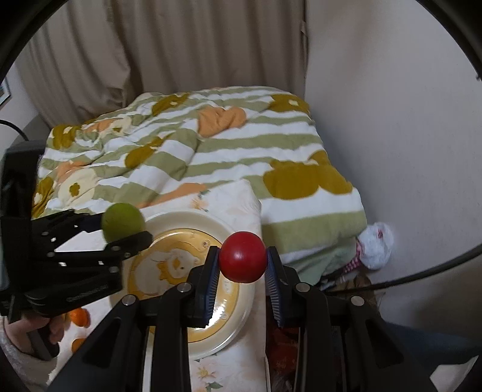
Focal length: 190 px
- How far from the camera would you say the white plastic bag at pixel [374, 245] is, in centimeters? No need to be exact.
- Estimated at 49 centimeters.
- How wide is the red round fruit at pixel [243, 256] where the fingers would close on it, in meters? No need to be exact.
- I'd say 0.03 meters.
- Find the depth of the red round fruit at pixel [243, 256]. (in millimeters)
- Its depth is about 106 millimeters.
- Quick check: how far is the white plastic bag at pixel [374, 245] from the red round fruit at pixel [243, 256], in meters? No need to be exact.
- They're about 0.60 meters apart.
